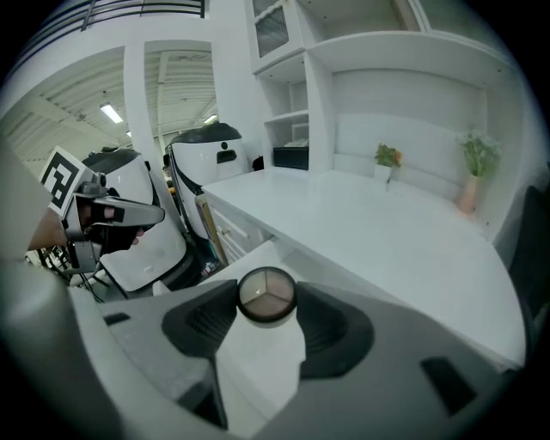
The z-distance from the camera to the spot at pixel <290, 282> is 10 centimetres.
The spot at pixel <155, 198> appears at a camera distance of 68 centimetres.
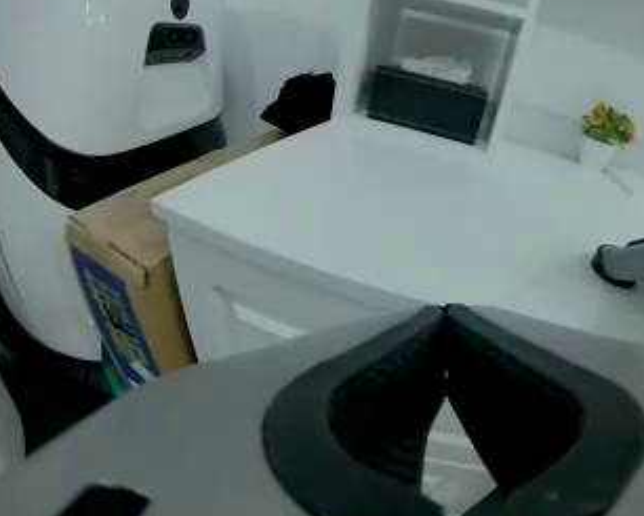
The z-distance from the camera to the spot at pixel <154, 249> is 34 centimetres.
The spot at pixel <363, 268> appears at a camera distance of 23 centimetres.
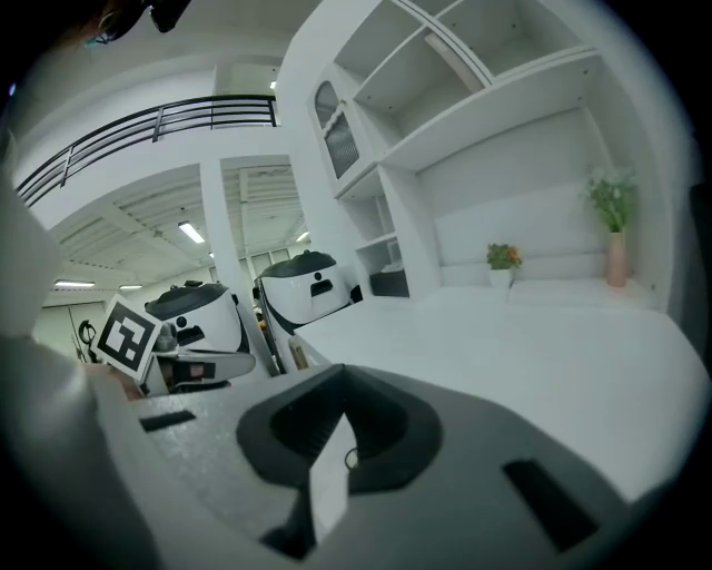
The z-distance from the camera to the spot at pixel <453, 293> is 55 centimetres.
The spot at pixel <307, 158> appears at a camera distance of 131 centimetres.
